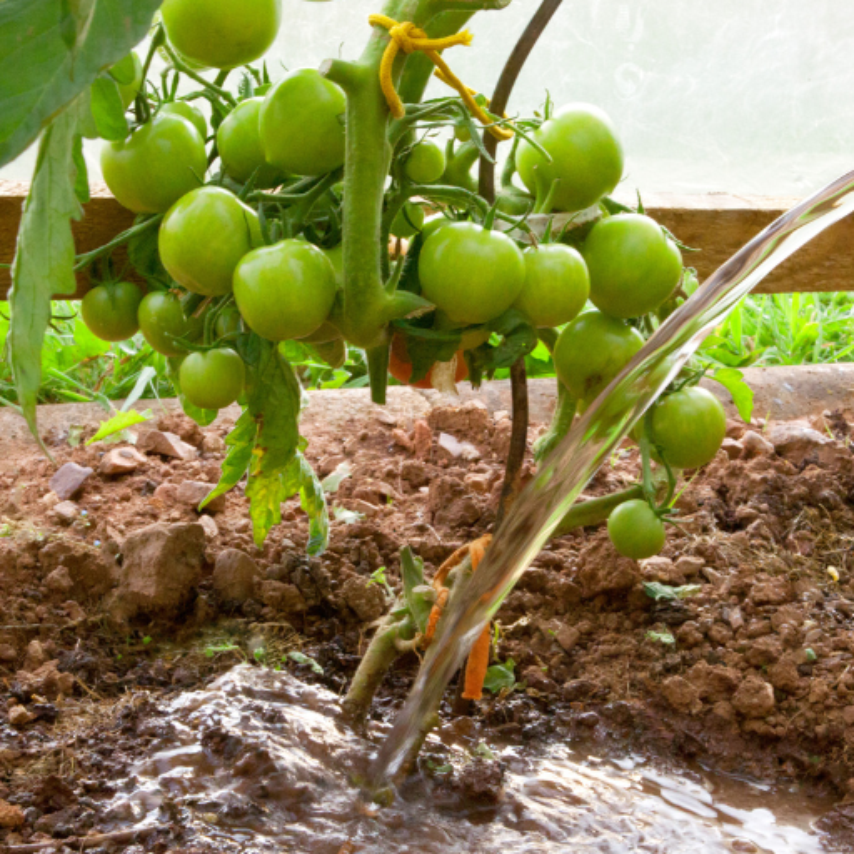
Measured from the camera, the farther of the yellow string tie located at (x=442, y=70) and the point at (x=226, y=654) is the point at (x=226, y=654).
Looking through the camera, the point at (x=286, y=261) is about 756 mm away.
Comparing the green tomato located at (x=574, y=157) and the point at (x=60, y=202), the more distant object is the green tomato located at (x=574, y=157).
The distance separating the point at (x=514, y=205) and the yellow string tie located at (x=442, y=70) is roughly 123 mm.
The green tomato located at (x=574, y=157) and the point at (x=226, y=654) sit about 481 mm from each other.
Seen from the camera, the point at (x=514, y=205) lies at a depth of 880 mm.
